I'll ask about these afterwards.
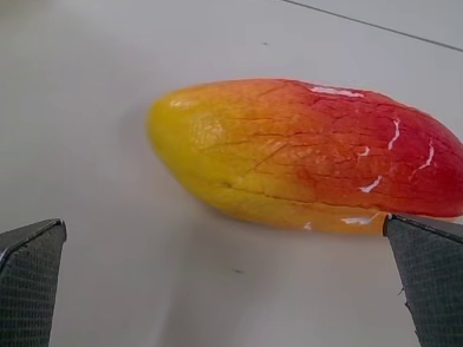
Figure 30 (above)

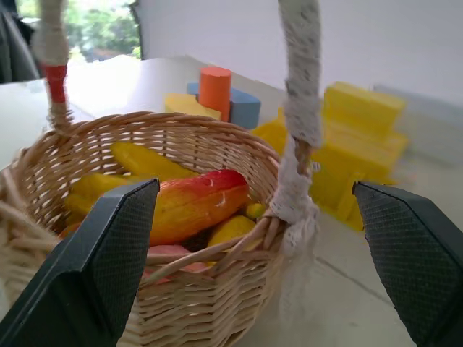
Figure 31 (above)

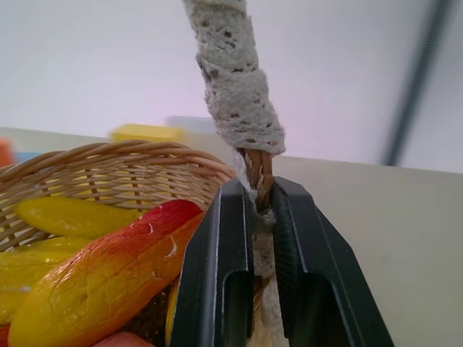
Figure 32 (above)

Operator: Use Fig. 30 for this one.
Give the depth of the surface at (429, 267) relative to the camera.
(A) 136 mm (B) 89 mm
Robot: B
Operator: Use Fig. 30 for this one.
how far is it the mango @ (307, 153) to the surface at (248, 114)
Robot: 22 mm
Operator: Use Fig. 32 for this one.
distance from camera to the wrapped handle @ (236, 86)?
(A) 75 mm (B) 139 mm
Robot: A
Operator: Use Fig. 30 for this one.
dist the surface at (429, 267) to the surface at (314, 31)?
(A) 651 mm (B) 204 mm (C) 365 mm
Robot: B
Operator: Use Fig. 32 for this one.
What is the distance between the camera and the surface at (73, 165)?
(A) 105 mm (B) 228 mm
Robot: B
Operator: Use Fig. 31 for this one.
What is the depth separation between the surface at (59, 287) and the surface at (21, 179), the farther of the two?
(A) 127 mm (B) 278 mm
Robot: A
